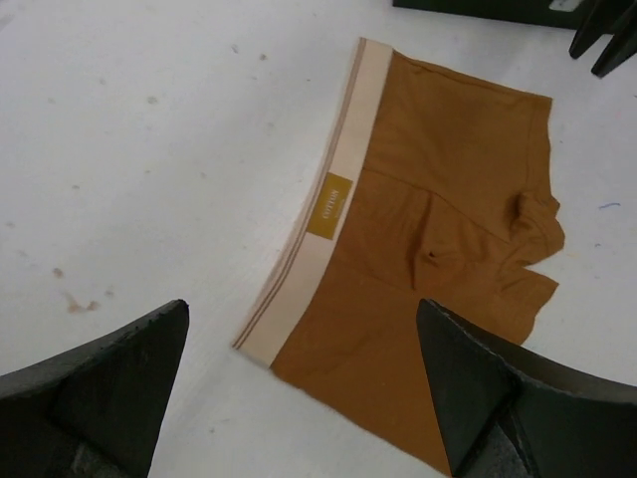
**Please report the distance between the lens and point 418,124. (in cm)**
roughly 36 cm

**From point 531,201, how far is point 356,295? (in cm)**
roughly 18 cm

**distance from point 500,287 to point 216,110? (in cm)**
roughly 30 cm

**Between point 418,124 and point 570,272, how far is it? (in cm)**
roughly 20 cm

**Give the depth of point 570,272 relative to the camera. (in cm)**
roughly 36 cm

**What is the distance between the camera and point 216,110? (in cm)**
roughly 34 cm

